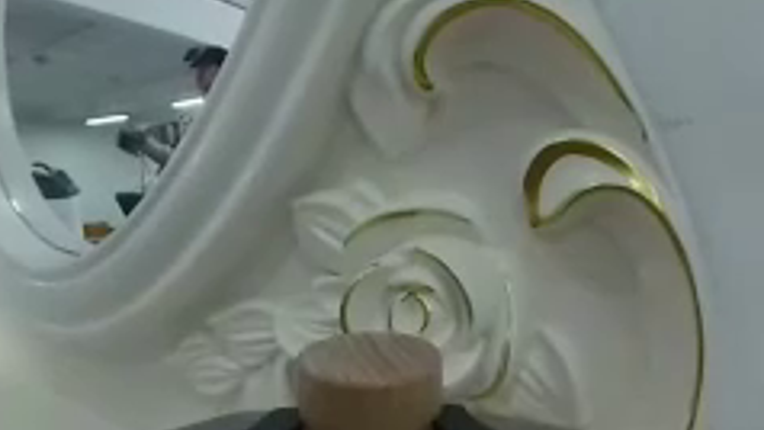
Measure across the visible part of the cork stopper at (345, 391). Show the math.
Actual size ~ 3.1 cm
Edges: (293, 391), (441, 391)
Size in the image = 441 - 293 = 148 px
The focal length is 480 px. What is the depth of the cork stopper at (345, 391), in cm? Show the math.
Depth = focal length * actual size / size in the image = 480 * 3.1 / 148 = 10.1 cm
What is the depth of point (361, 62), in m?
0.160
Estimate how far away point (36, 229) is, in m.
0.321
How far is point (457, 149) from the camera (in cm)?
15.0
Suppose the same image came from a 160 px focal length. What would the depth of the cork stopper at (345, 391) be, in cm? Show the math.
Depth = focal length * actual size / size in the image = 160 * 3.1 / 148 = 3.4 cm
